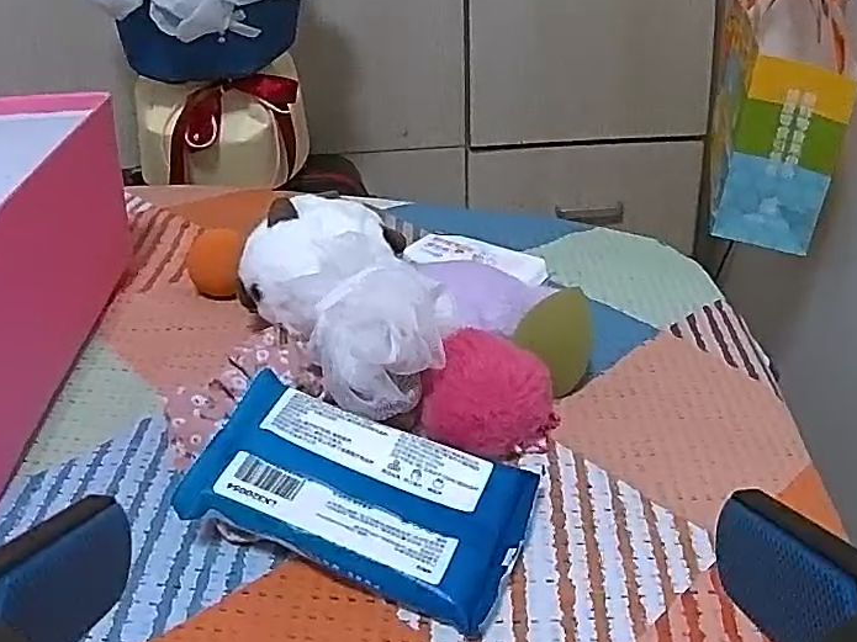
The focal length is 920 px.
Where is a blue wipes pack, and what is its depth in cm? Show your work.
Position in the image: (354, 498)
Endpoints: (212, 439), (514, 560)
Size in the image = √((514 - 212)² + (560 - 439)²) = 325 px
Actual size ≈ 12.4 cm
Distance = focal length · actual size / size in the image = 920 · 12.4 / 325 = 35.1 cm
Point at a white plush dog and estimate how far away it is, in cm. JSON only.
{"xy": [348, 295], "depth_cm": 38.6}
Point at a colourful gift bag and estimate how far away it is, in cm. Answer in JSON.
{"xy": [779, 128], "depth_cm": 79.3}
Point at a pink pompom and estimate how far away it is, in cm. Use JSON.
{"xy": [490, 393], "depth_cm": 37.9}
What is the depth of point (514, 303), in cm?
46.7
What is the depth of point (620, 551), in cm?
34.2
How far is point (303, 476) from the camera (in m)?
0.340
